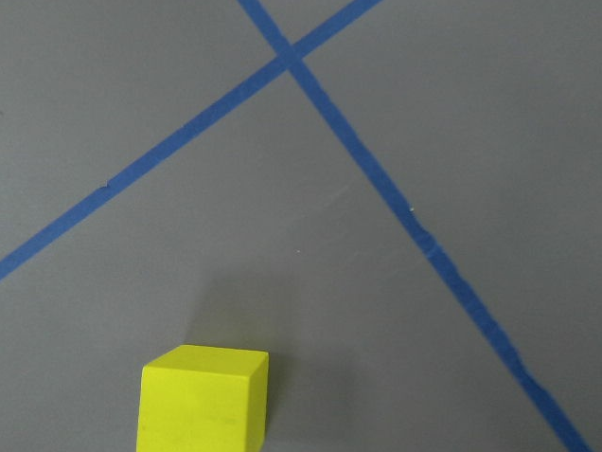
the spot at pixel [148, 62] behind the spot at pixel [583, 385] (depth)	4 cm
the spot at pixel [387, 259] behind the spot at pixel [159, 418] (depth)	4 cm
distance between the spot at pixel [583, 385] and the spot at pixel [387, 259]	12 cm
